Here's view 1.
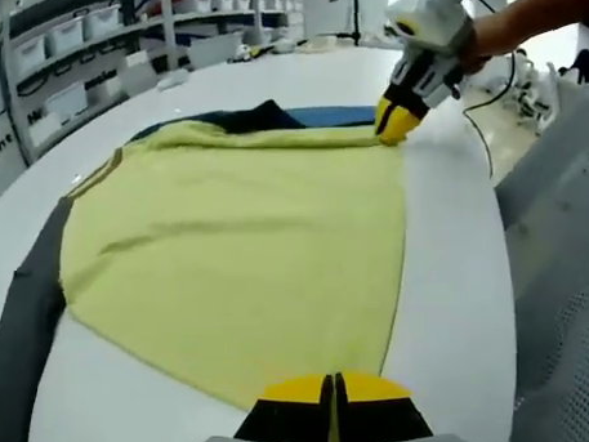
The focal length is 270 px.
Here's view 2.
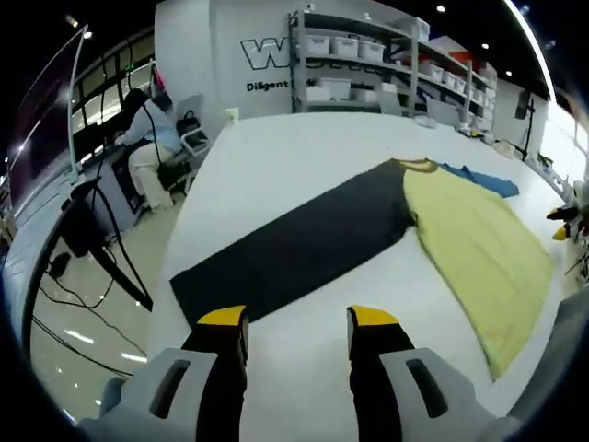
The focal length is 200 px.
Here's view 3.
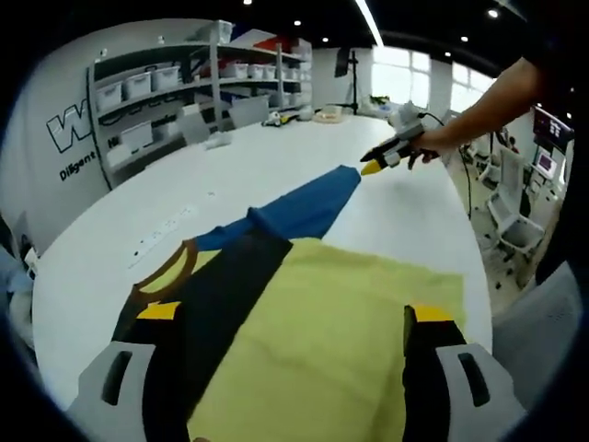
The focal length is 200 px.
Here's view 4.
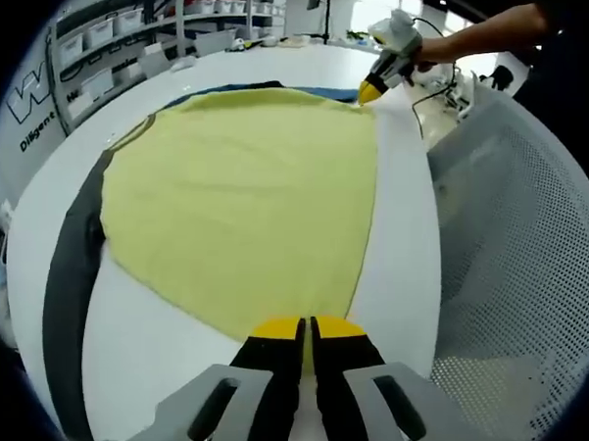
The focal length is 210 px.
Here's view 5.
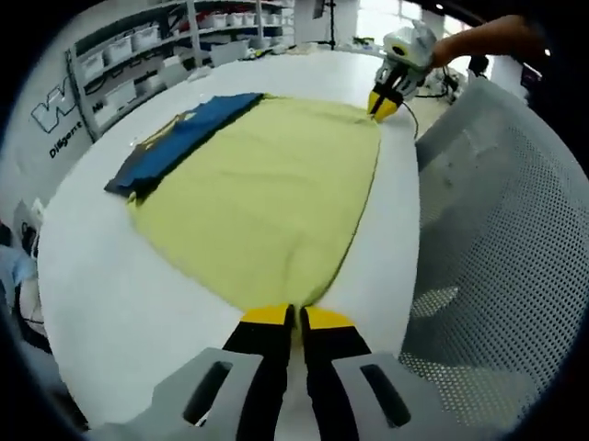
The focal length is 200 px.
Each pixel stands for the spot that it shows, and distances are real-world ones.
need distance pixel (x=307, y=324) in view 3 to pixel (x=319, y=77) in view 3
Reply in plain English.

I get 5659 millimeters.

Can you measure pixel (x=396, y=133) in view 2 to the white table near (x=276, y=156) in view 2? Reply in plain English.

About 492 millimeters.

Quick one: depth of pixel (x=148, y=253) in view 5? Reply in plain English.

Around 150 millimeters.

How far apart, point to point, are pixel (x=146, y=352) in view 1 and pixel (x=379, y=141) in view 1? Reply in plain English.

Estimated: 303 millimeters.

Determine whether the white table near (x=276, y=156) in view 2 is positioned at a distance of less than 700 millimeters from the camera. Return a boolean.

true

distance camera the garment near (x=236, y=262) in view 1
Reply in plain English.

Estimated at 179 millimeters.

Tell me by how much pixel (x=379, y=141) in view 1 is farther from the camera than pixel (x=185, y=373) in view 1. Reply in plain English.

Just about 179 millimeters.

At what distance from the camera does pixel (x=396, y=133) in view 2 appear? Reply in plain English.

The depth is 616 millimeters.

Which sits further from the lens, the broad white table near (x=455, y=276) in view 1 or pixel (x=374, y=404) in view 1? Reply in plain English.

The broad white table near (x=455, y=276) in view 1, I'd say.

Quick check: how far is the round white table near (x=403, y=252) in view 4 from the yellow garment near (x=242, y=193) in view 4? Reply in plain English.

My estimate is 151 millimeters.

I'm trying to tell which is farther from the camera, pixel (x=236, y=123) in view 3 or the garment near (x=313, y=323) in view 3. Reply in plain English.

My answer is pixel (x=236, y=123) in view 3.

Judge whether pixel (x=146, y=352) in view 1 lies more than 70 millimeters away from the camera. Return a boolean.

true

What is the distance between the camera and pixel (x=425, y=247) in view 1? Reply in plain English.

Estimated at 173 millimeters.

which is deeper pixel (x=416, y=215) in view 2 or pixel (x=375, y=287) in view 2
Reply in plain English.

My answer is pixel (x=416, y=215) in view 2.

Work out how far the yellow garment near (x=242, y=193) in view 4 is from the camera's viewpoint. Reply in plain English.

Estimated at 187 millimeters.

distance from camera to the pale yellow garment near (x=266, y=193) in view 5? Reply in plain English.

186 millimeters.

